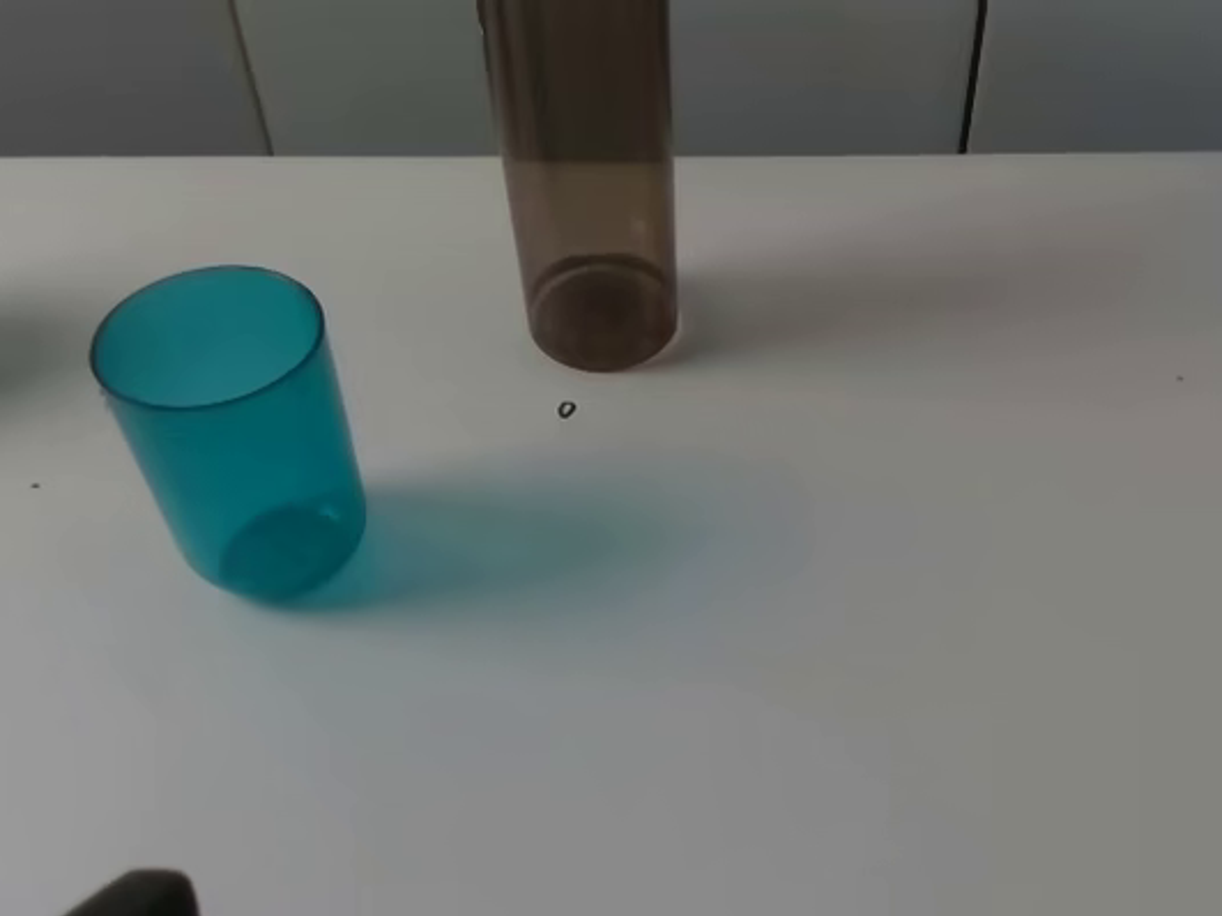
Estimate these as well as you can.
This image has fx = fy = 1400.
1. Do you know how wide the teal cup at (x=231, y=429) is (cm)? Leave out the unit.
6.4
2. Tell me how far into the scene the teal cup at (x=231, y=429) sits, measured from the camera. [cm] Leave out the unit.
42.1
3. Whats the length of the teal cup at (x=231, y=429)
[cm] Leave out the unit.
11.1
